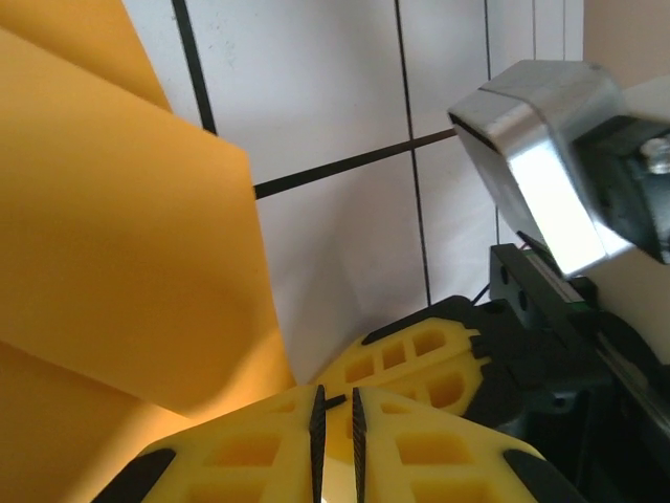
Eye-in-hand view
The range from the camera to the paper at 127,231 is 0.087 m.
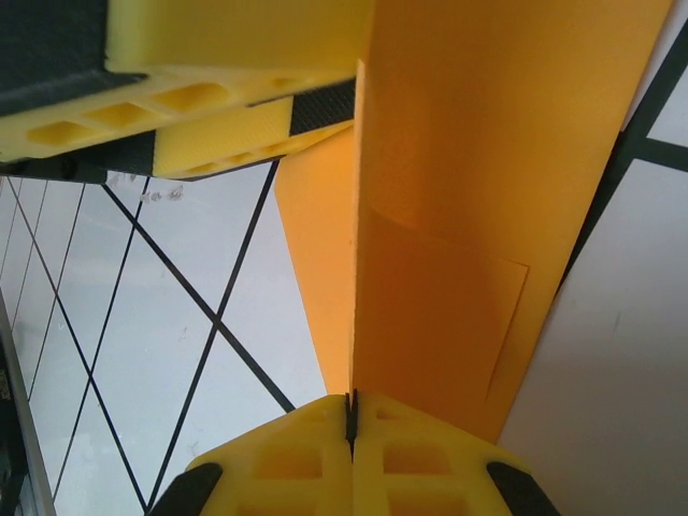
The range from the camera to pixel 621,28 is 0.079 m.
